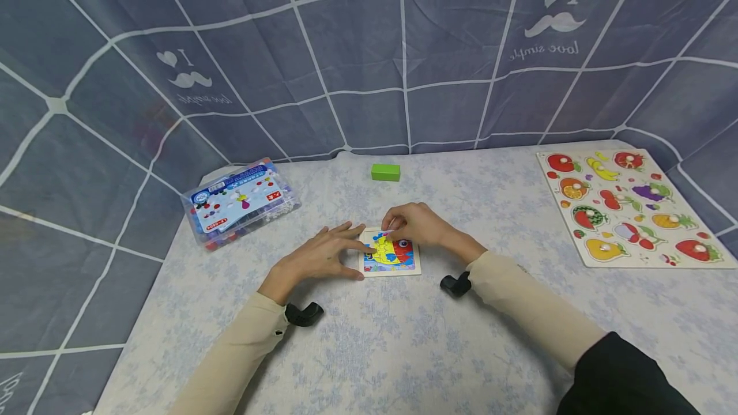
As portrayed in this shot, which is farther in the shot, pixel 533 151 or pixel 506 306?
pixel 533 151

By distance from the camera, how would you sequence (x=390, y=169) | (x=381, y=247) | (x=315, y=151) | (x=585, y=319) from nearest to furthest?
(x=585, y=319) → (x=381, y=247) → (x=390, y=169) → (x=315, y=151)

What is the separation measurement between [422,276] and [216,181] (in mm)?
495

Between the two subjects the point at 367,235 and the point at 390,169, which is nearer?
the point at 367,235

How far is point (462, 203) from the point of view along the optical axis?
55.6 cm

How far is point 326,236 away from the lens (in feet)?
1.51

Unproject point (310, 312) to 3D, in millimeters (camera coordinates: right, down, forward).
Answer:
(-95, 180, 416)

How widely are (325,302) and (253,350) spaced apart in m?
0.13

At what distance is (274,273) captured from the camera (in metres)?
0.40

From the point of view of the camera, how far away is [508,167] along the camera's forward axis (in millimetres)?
602

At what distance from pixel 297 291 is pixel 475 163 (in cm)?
47.6

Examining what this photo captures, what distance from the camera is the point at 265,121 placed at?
576mm

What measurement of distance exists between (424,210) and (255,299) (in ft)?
0.96

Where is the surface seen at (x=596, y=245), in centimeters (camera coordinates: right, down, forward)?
(38.7, 7.4, 47.0)

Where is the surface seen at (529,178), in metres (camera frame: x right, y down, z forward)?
(0.332, -0.067, 0.579)

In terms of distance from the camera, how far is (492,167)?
60.6 centimetres

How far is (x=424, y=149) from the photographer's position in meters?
0.65

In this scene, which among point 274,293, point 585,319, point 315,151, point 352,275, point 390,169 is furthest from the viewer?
point 315,151

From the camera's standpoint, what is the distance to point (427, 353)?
0.40 m

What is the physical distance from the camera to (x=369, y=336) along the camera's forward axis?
0.42m

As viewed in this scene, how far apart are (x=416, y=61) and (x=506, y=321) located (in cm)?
49.1

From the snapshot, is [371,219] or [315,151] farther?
[315,151]

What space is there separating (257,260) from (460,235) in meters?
0.37
